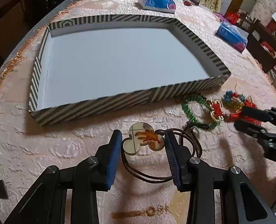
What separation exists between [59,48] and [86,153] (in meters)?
0.209

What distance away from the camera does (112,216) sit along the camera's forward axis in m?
0.115

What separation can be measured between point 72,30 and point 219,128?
1.145ft

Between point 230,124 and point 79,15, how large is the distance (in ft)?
1.537

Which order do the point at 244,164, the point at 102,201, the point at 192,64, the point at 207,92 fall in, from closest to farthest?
the point at 102,201
the point at 244,164
the point at 207,92
the point at 192,64

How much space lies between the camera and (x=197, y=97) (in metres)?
0.218

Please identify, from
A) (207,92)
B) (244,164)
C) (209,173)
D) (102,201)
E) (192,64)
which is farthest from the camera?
(192,64)

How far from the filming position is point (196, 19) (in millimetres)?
469

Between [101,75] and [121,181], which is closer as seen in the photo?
[121,181]

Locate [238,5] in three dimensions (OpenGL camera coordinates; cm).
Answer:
(236.6, 248.0, -189.5)

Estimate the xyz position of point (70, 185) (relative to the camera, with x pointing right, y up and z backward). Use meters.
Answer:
(-0.040, -0.044, -0.068)

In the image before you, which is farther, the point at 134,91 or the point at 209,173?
the point at 134,91

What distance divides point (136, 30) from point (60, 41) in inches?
7.02

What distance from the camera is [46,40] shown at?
0.201m

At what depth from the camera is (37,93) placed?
15.0 centimetres

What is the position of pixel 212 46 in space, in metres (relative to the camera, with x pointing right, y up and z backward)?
(0.228, 0.196, -0.347)

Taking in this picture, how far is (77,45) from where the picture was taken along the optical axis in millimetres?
233

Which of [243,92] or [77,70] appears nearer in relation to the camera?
[77,70]

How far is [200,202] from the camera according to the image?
4.9cm

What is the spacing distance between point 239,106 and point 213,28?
0.453 m

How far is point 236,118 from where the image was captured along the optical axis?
7.99 inches

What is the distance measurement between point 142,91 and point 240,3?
3.863 meters

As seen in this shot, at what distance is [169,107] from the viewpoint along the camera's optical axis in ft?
0.654
